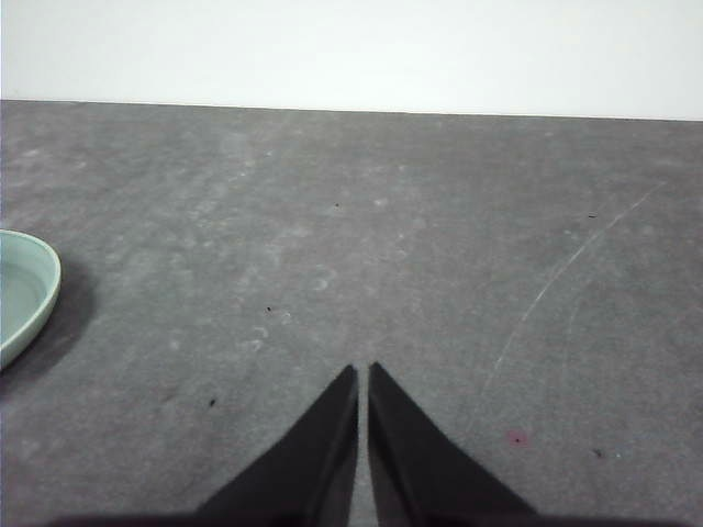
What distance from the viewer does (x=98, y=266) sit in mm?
375

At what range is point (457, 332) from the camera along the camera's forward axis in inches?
12.35

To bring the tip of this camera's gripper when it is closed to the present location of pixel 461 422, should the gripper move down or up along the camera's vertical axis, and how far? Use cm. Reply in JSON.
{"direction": "down", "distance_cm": 5.3}

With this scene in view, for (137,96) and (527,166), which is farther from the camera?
(137,96)

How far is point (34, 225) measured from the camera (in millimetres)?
430

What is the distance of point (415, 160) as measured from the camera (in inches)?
21.74

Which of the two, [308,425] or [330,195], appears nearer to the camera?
[308,425]

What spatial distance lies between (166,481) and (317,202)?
0.290 m

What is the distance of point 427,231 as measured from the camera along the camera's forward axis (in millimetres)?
422

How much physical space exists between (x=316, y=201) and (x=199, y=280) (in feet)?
0.494

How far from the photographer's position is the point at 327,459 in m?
0.080

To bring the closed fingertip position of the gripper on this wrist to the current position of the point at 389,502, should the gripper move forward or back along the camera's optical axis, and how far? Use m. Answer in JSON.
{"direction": "back", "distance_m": 0.031}

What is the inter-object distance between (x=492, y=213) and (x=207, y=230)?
0.251 m

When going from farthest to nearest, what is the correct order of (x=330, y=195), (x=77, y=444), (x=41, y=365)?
1. (x=330, y=195)
2. (x=41, y=365)
3. (x=77, y=444)

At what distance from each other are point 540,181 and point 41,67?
707 mm

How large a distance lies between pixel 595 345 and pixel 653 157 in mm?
355

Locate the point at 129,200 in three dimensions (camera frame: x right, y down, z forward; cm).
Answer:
(-21.8, -5.8, 46.9)

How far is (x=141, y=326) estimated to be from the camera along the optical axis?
12.47 inches

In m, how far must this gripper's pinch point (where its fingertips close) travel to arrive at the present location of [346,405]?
0.025

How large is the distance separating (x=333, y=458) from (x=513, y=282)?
0.298 metres

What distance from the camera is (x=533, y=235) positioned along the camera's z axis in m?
0.414

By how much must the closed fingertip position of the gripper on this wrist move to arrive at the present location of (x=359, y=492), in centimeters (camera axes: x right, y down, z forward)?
(-0.1, 7.4, 10.0)

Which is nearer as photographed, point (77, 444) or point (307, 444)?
point (307, 444)

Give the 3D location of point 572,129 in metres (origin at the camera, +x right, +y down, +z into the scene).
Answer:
(0.271, -0.170, 0.635)

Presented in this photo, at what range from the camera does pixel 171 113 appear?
0.690m

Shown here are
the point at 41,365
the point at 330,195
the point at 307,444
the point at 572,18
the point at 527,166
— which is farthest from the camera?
the point at 572,18

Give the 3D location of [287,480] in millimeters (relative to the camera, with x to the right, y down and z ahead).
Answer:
(-11, 33, 74)
